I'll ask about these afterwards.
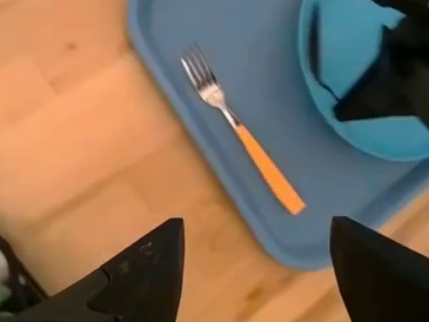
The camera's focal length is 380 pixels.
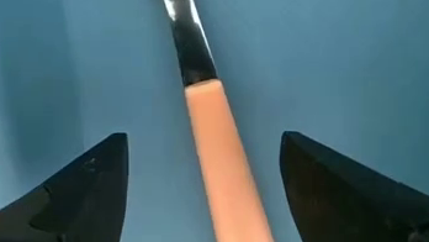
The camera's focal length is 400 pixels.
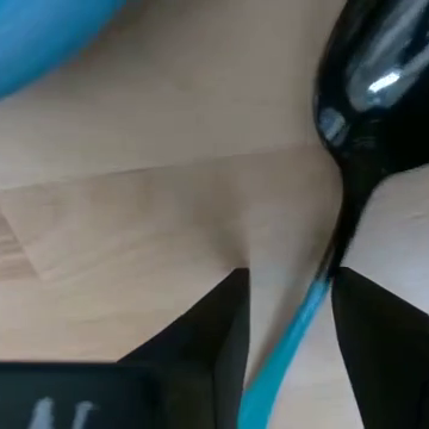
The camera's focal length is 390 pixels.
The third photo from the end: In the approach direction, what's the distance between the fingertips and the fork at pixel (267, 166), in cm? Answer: approximately 27.7 cm
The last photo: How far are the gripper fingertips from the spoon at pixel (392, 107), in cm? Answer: approximately 5.4 cm
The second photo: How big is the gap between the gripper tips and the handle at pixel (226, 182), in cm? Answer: approximately 1.0 cm
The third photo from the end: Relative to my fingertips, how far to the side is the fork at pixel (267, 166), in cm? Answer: 3.3 cm right
